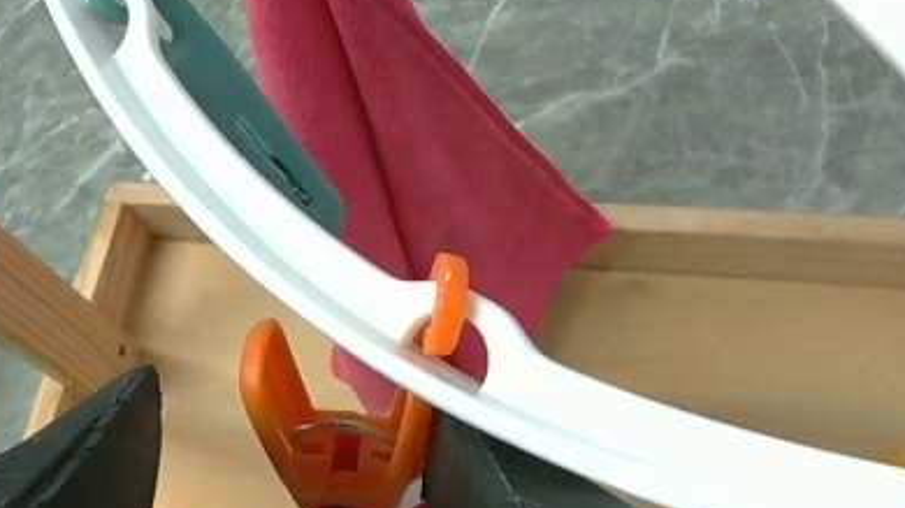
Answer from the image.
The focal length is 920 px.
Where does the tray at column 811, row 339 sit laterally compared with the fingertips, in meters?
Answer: right: 0.267 m
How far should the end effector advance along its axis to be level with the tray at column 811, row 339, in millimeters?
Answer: 205 mm
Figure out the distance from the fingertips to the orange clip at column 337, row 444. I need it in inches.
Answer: 0.5 in
